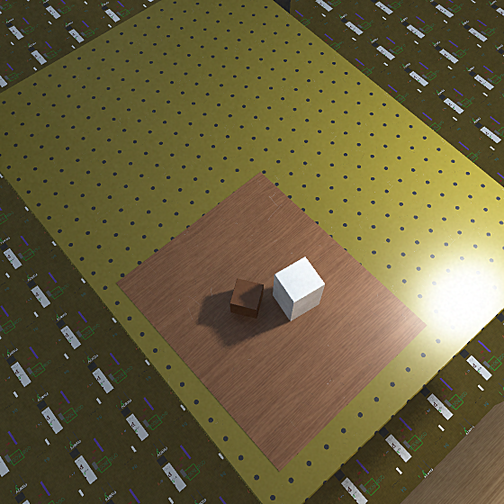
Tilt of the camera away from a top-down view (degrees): 25
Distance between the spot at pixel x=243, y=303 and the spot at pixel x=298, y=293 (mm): 101
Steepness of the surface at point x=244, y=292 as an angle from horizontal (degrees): 0
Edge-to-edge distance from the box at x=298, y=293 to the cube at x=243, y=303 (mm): 17
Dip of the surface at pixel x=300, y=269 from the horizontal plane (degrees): 0
